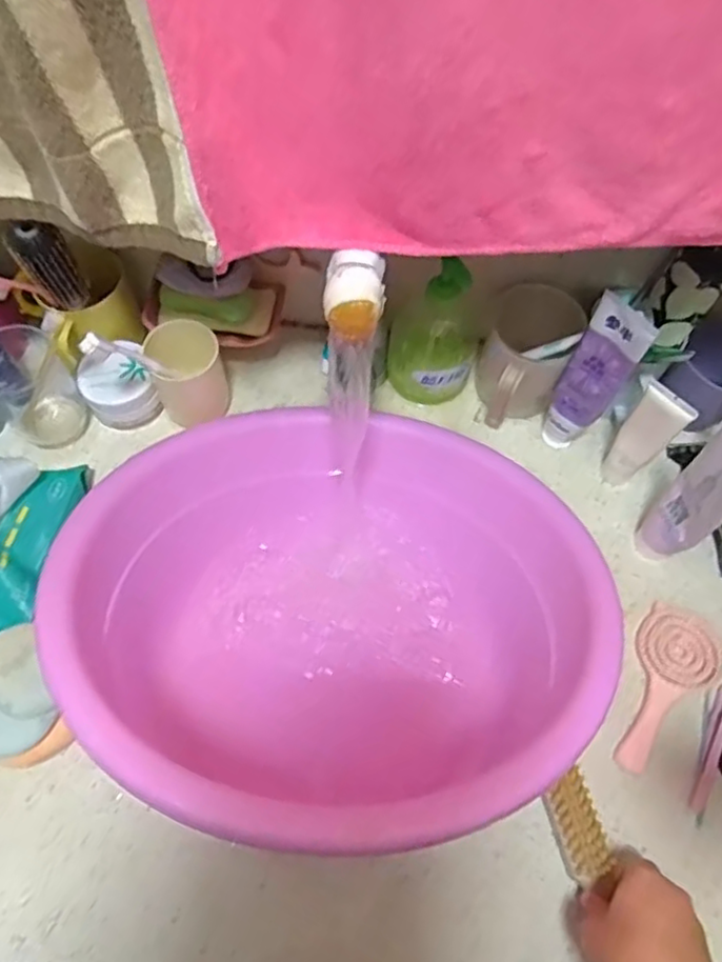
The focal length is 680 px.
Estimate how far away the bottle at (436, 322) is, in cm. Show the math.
Edge pixels: (443, 258), (442, 403)
Real size ≈ 13.7 cm
Size in the image = sqrt((443 - 442)^2 + (403 - 258)^2) = 145 px
Distance = focal length * real size / size in the image = 680 * 13.7 / 145 = 64.2 cm
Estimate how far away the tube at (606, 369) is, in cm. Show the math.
Edge pixels: (632, 307), (553, 448)
Real size ≈ 14.3 cm
Size in the image = sqrt((632 - 553)^2 + (448 - 307)^2) = 162 px
Distance = focal length * real size / size in the image = 680 * 14.3 / 162 = 60.0 cm
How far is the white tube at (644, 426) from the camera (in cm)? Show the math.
Edge pixels: (674, 394), (606, 483)
Real size ≈ 9.9 cm
Size in the image = sqrt((674 - 606)^2 + (483 - 394)^2) = 112 px
Distance = focal length * real size / size in the image = 680 * 9.9 / 112 = 60.1 cm
